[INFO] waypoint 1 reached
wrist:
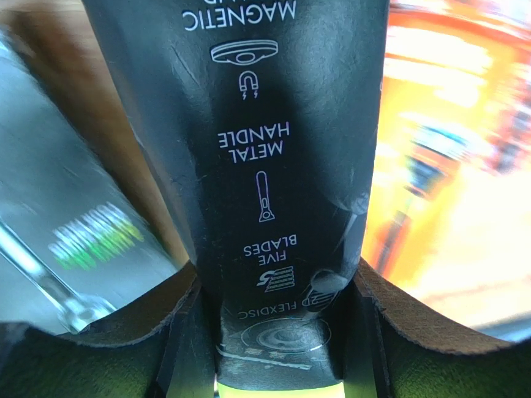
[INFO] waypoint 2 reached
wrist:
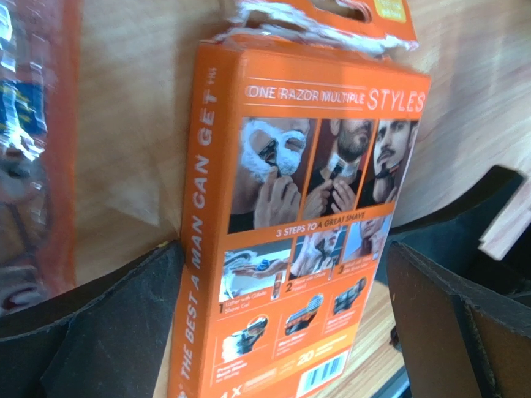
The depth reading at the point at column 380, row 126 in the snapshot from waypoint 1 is 0.215 metres.
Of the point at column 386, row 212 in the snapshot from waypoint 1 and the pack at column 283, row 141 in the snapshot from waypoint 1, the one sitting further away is the point at column 386, row 212 in the snapshot from waypoint 1.
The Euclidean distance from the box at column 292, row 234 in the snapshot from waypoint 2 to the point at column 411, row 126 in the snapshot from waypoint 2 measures 0.071 metres.
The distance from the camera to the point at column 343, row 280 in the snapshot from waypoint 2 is 0.186 metres.
